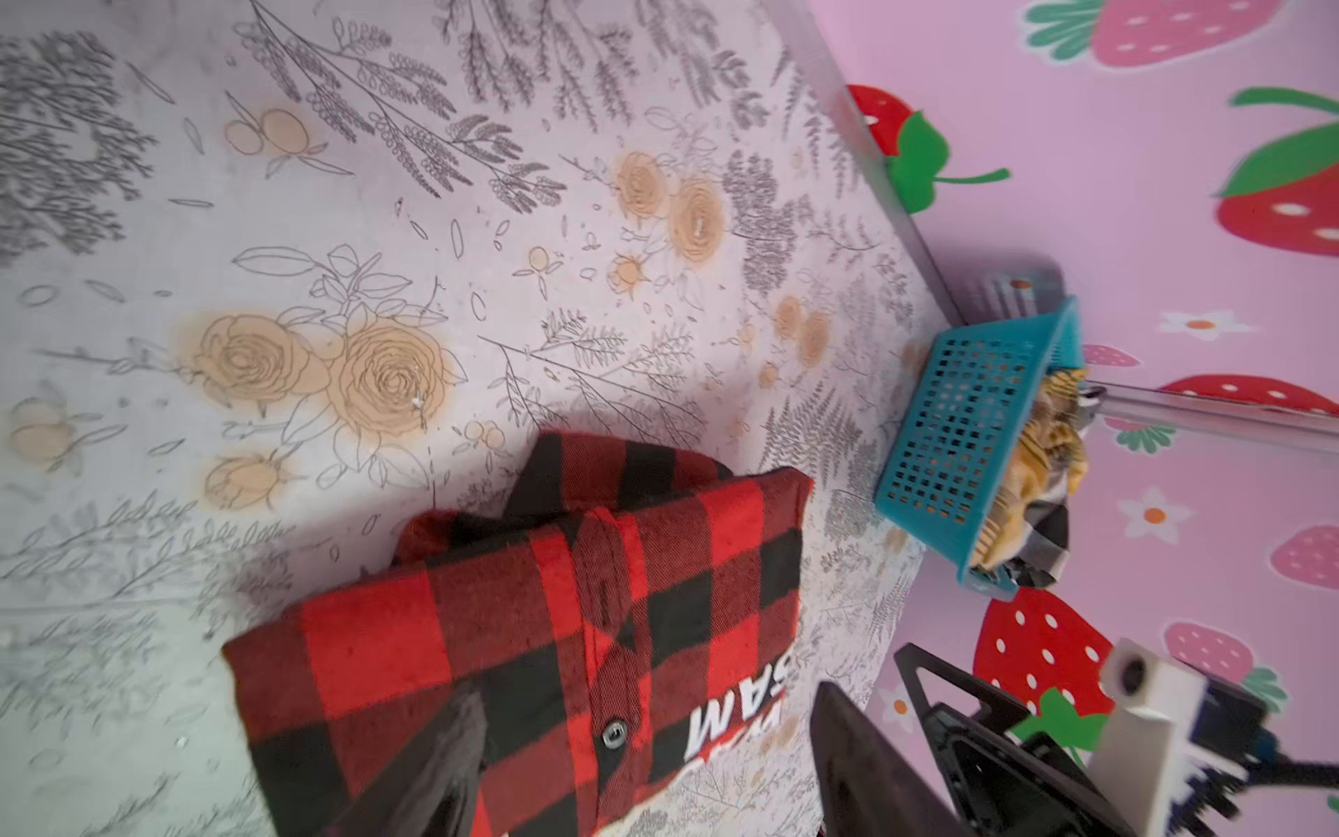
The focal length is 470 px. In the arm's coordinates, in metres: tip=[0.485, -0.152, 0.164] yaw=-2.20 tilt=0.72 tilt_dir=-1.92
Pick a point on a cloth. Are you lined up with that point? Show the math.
Cloth: at (611, 608)
Spot straight below the gripper: (426, 485)
Error right in the picture ~ 0.055 m
Error up in the picture ~ -0.052 m
Picture right, in the arm's axes = (cos(yaw), sin(yaw)) = (cos(-2.20), sin(-2.20)) = (-0.589, -0.808)
Picture up, in the arm's axes = (-sin(yaw), cos(yaw)) = (0.808, -0.589)
Move = error right * picture right + error up * picture up = 0.055 * (-0.589, -0.808) + (-0.052) * (0.808, -0.589) = (-0.074, -0.014) m
New position = tip + move = (0.485, -0.152) + (-0.074, -0.014) = (0.411, -0.166) m
Distance to move = sqrt((-0.074)**2 + (-0.014)**2) = 0.075 m
Lined up (within 0.02 m)? 0.075 >= 0.02, so no
